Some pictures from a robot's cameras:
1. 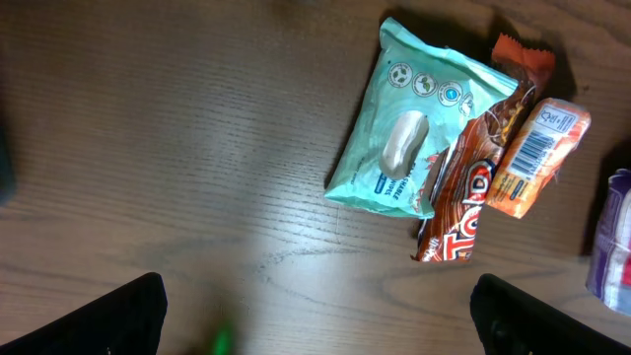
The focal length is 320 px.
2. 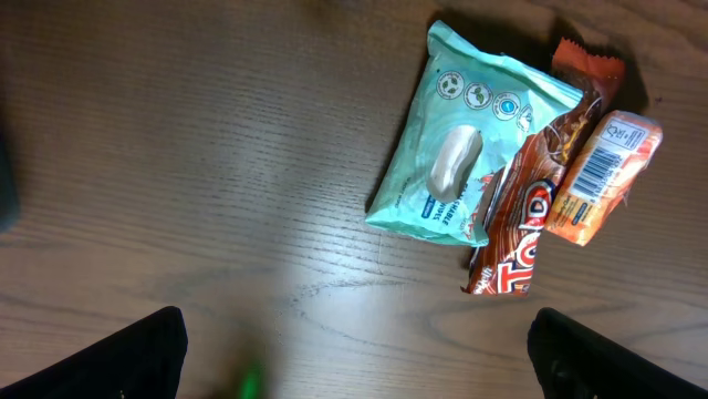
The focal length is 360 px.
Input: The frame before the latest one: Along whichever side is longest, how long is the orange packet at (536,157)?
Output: 3.1 inches
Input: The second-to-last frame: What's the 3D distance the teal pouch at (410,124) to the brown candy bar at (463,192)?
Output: 2.7 inches
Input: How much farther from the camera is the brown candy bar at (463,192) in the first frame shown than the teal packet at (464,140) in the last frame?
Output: 1.2 inches
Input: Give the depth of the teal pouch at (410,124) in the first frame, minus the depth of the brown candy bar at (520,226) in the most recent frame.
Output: -1.3 inches
